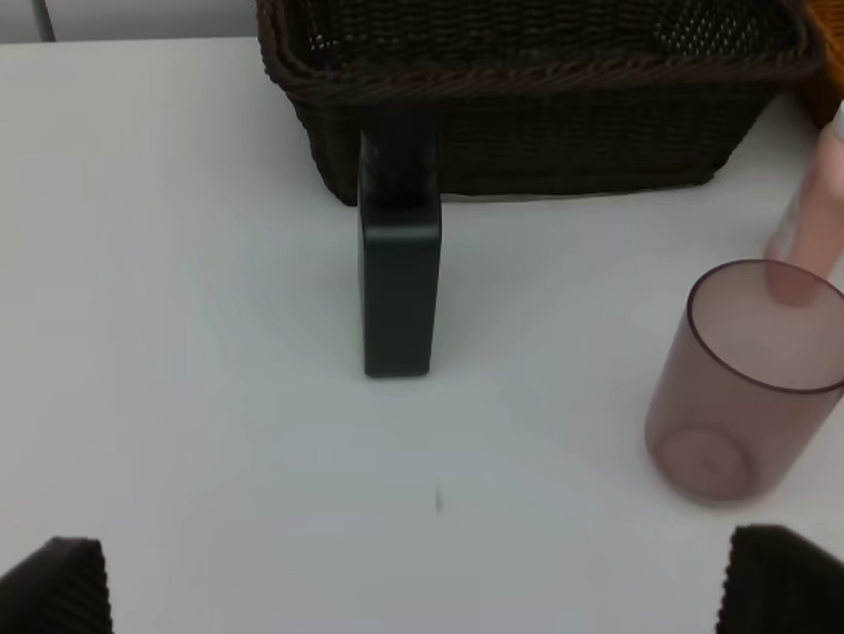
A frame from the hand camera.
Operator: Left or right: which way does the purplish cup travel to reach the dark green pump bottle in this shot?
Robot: left
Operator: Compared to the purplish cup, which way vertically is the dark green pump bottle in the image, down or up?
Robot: up
